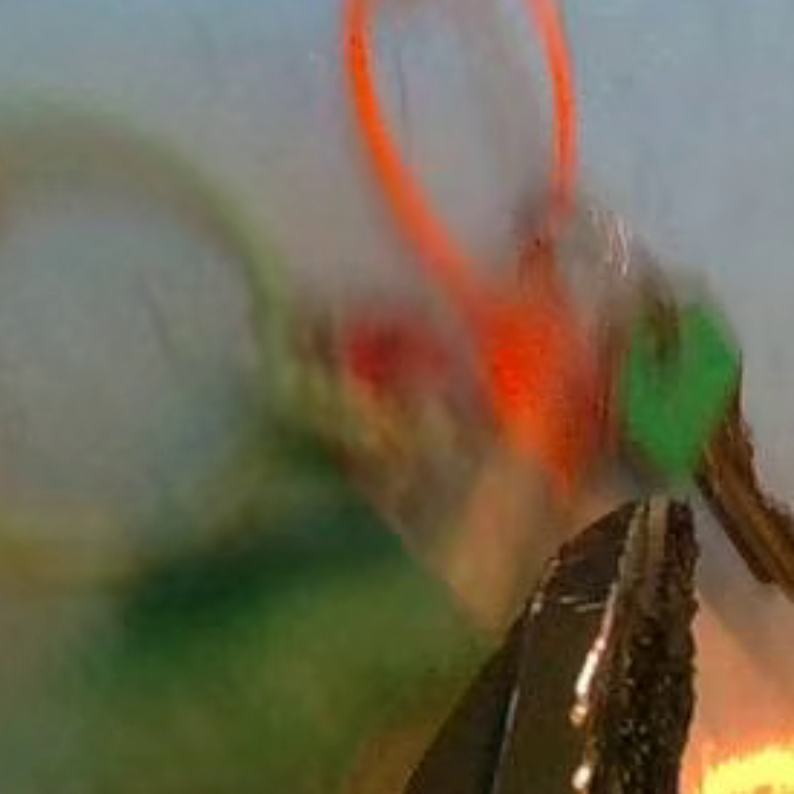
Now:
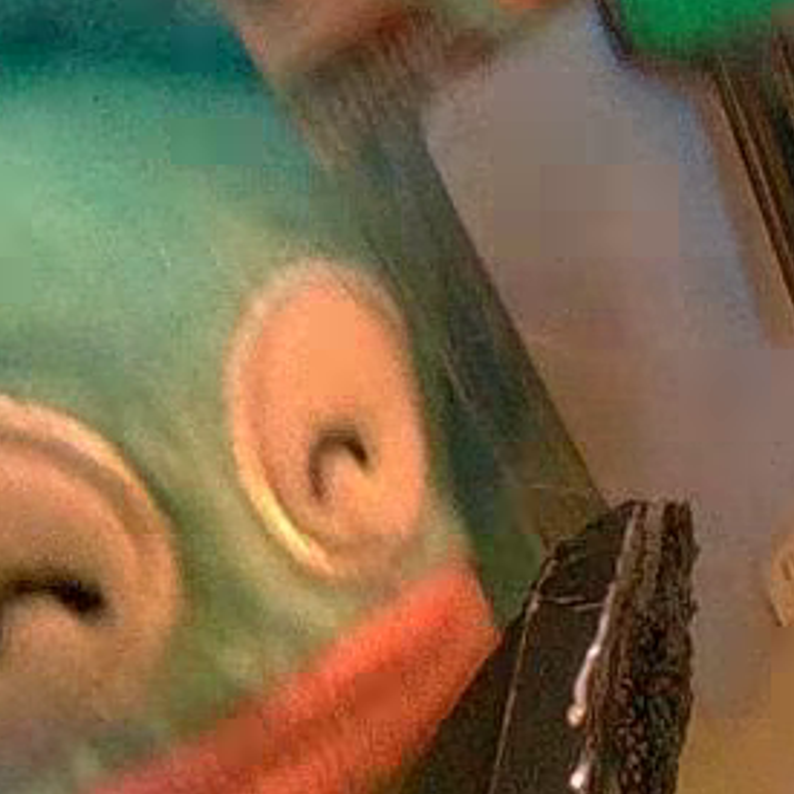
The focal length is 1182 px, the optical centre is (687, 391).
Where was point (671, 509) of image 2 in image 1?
on the gripper
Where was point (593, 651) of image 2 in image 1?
on the gripper
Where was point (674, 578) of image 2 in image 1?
on the gripper
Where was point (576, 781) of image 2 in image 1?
on the gripper
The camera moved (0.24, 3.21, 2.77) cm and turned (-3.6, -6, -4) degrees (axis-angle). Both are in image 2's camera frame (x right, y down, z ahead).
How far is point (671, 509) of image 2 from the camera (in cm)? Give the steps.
Same point in image 1: it moves with the camera, so can't triangulate
Depth ≈ 10.1 cm
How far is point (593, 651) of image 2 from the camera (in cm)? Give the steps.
Same point in image 1: it moves with the camera, so can't triangulate
Depth ≈ 8.4 cm
